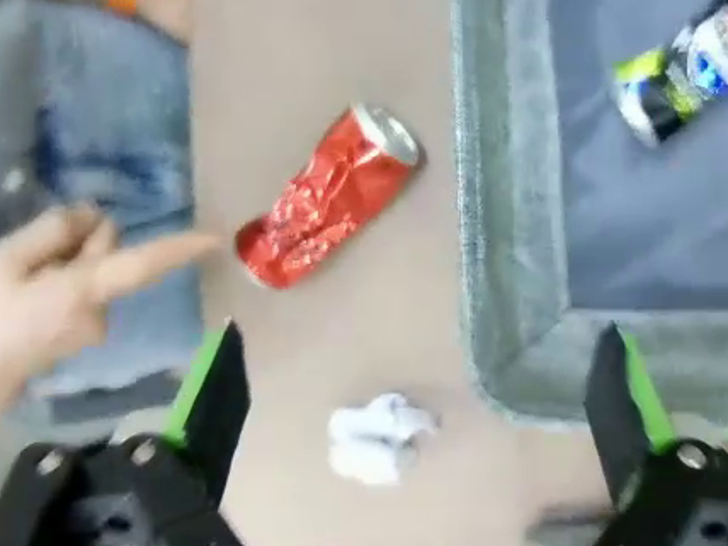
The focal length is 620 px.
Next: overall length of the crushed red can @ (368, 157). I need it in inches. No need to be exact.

approx. 5 inches

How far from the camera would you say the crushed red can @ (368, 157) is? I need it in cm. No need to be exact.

approx. 35 centimeters

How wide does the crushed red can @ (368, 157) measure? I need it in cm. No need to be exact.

approx. 5 centimeters

